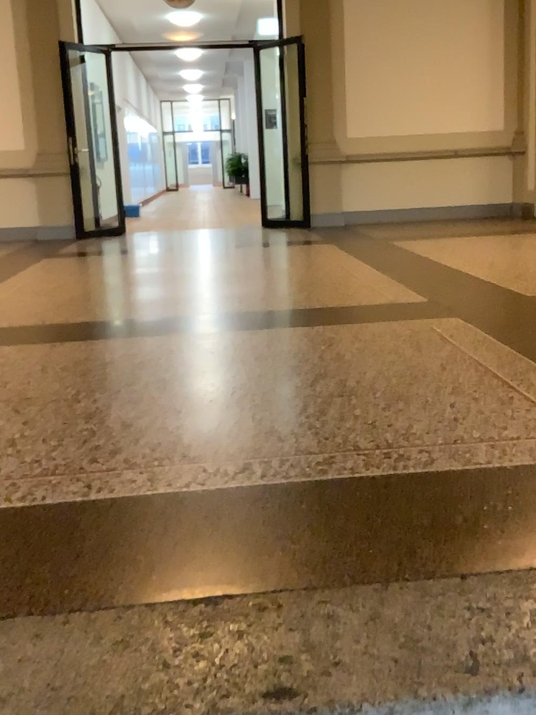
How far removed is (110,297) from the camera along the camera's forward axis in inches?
192

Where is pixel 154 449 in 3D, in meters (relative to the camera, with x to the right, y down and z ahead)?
(-0.32, 0.26, 2.43)

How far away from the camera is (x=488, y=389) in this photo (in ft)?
9.51

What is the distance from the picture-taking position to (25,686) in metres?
1.38

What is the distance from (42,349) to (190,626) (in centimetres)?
246

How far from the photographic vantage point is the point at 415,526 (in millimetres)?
1878

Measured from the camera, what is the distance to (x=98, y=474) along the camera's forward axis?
2.27 meters

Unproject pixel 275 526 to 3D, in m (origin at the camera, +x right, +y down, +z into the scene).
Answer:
(0.02, 0.37, 1.92)

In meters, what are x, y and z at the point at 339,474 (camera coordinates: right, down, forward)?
(0.18, 0.29, 2.19)

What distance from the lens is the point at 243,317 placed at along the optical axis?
4266mm

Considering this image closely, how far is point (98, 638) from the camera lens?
1503 mm

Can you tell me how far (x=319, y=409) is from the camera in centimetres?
275

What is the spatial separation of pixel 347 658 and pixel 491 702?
0.23 m

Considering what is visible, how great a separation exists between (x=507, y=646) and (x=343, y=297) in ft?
10.9

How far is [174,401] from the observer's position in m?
2.90
